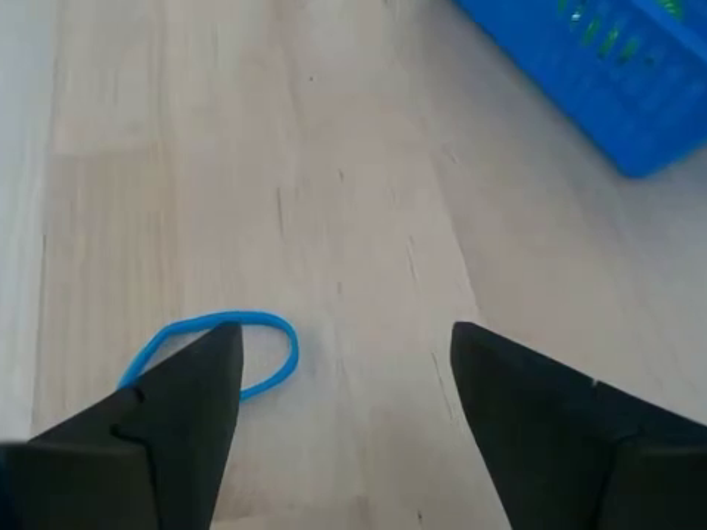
* **the blue basket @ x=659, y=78 ahead of fingertips along the tool axis:** 2.0 inches.
* **horizontal and vertical fingertip correction for the blue basket:** 3.5 inches to the right and 2.2 inches up.
